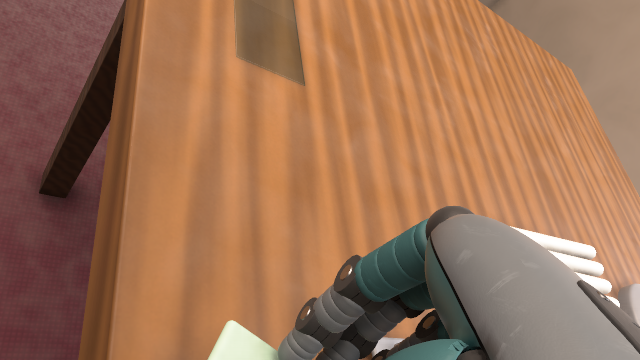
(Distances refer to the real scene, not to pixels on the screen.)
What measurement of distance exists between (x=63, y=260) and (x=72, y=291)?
6.4cm

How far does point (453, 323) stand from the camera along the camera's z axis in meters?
0.10

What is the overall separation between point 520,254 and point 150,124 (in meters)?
0.21

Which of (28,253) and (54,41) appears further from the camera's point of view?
(54,41)

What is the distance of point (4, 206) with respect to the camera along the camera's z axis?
2.981 ft

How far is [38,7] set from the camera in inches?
46.21

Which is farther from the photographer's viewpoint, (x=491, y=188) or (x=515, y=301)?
(x=491, y=188)

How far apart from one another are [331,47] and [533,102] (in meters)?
0.42

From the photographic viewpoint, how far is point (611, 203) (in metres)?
0.70

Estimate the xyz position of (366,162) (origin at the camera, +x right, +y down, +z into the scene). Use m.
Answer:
(0.036, -0.014, 0.371)

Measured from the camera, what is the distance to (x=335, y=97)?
0.39m

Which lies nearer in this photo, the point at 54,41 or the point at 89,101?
the point at 89,101

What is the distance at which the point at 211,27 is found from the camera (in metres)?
0.33

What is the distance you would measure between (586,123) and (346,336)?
0.81 metres

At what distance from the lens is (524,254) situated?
109 mm

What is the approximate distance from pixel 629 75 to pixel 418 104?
1.97 meters

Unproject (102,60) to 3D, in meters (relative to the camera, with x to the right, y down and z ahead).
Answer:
(-0.316, -0.174, 0.692)

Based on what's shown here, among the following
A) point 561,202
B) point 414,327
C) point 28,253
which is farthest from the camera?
point 28,253

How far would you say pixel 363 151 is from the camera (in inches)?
14.78

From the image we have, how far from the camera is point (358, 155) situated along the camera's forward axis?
36.9 cm

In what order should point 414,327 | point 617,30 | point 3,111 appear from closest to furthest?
point 414,327 < point 3,111 < point 617,30

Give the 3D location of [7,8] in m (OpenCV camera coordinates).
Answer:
(-0.734, -0.403, 1.119)

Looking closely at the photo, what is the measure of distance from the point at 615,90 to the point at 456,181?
77.90 inches
